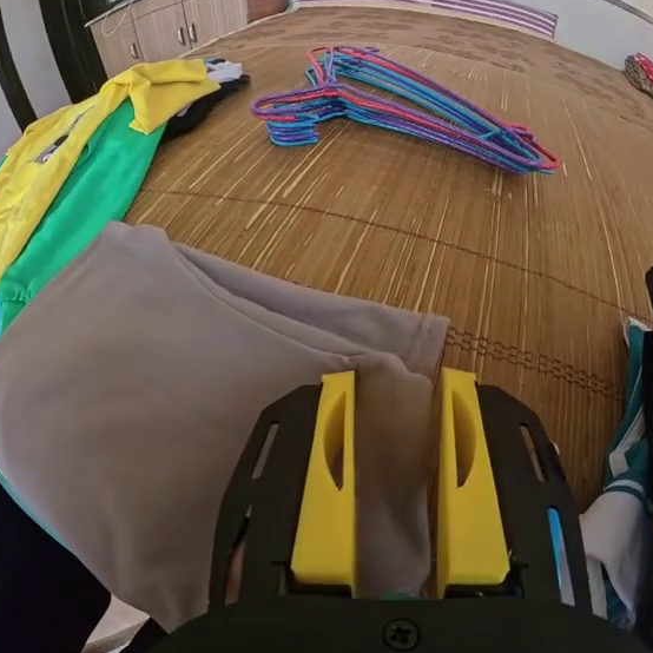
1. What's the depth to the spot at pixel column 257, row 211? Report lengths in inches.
roughly 15.0in
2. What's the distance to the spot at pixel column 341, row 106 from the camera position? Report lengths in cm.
roughly 48.9cm
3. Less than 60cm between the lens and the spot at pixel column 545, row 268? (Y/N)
Y
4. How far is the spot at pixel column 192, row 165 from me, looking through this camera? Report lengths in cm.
roughly 46.6cm
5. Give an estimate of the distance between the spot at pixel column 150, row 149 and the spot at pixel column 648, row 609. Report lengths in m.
roughly 0.760m
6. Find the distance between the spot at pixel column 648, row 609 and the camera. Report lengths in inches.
roughly 3.0in
